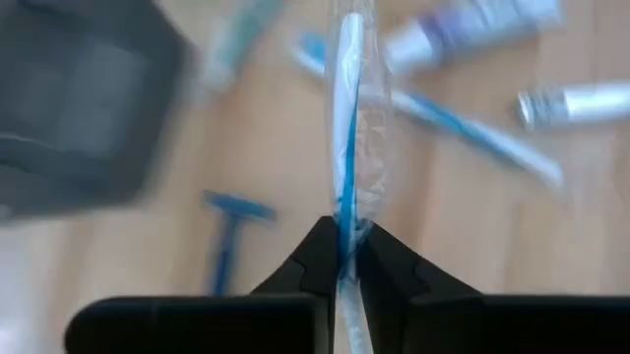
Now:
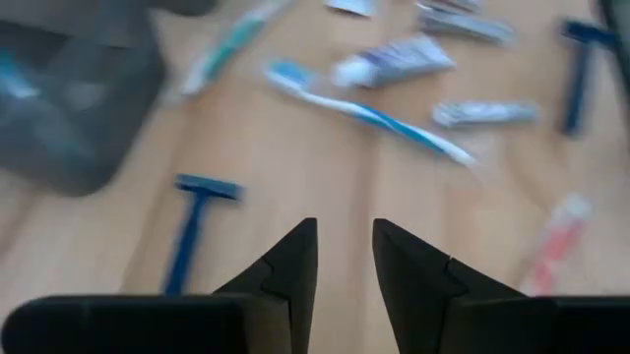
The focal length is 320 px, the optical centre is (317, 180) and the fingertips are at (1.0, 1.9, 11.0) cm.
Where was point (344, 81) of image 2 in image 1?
[396, 61]
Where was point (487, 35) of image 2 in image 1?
out of view
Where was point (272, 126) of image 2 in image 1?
[305, 126]
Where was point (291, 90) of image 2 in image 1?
[327, 76]
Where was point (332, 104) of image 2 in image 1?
[376, 99]
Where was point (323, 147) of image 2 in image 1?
[366, 155]
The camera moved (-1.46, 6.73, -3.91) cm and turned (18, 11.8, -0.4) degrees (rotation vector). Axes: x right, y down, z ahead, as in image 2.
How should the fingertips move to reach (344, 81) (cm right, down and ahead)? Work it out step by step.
In image 1: (396, 61)
Lens distortion: small
Corrected for the turn = (396, 61) rotated by (-18, -11.8, 0.4) degrees = (326, 169)
Disparity in y = 169 − 81 = 88 px
Pixels from centre = 169 − 180 = -11 px
Depth = (focal length × move down − pixels from centre × move ahead) ÷ disparity = (320 × 6.73 − (-11) × (-3.91)) ÷ 88 = (2153.6 − 43.01) ÷ 88 = 2110.59 ÷ 88 = 24.0 cm
Right of the camera = (x − centre x) × depth ÷ focal length = (344 − 317) × 24.0 ÷ 320 = 2.0 cm
Down from the camera = (y − centre y) × depth ÷ focal length = (81 − 180) × 24.0 ÷ 320 = -7.4 cm
From the fingertips = (right, down, depth) − fingertips = (2.0, -7.4, 24.0) − (1.0, 1.9, 11.0) = (1.0, -9.3, 13.0) cm
Between the fingers? no
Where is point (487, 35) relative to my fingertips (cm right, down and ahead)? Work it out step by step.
In image 1: out of view, so can't triangulate
Depth ≈ 27.1 cm
Right of the camera ≈ 14.6 cm
Down from the camera ≈ -12.4 cm
From the fingertips = (right, down, depth) − fingertips = (14.6, -12.4, 27.1) − (1.0, 1.9, 11.0) = (13.6, -14.3, 16.1) cm
Between the fingers? no
